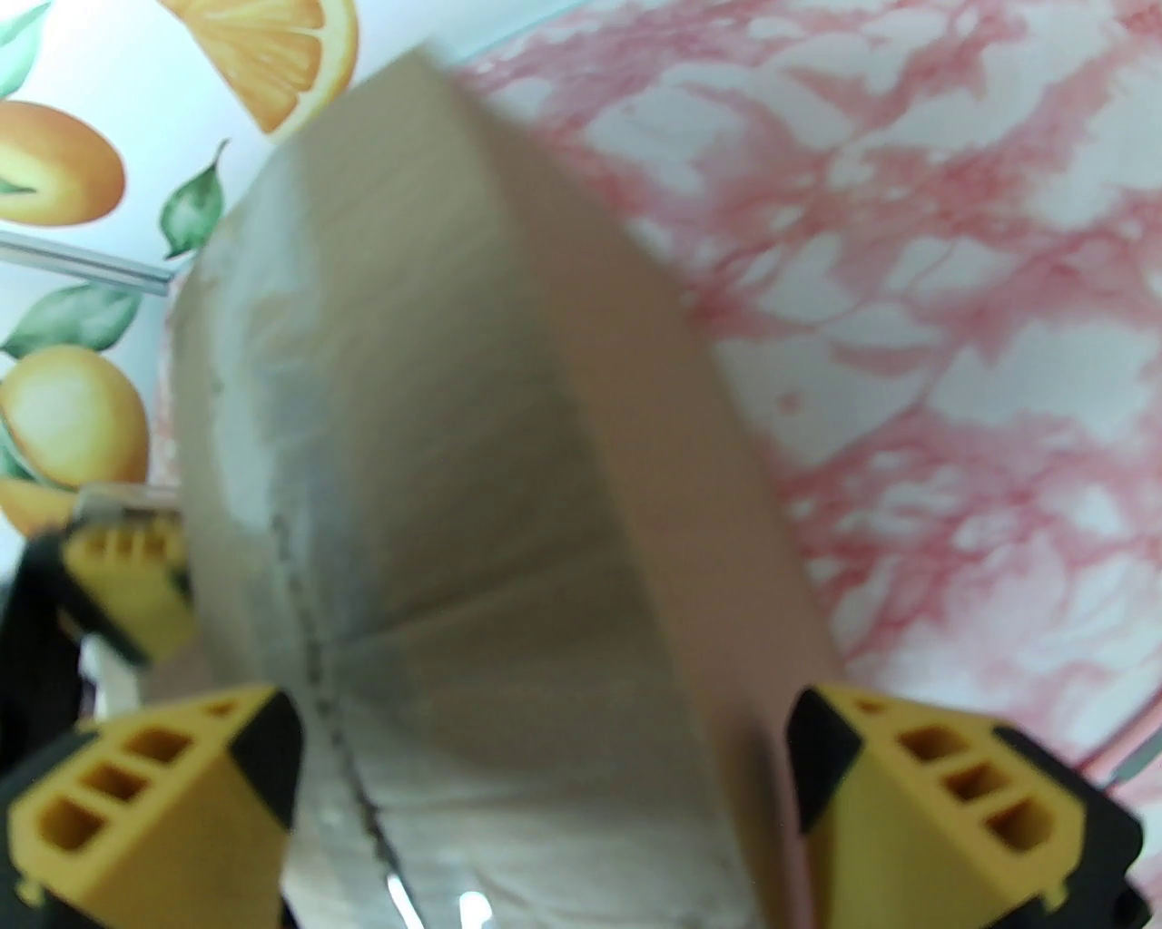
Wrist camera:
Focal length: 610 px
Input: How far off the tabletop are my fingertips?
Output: The tips are 0.158 m up.
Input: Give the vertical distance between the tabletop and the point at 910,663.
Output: Its height is 0.000 m.
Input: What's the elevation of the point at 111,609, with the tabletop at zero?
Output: Its height is 0.189 m.
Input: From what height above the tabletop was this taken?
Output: The camera is at 0.237 m.
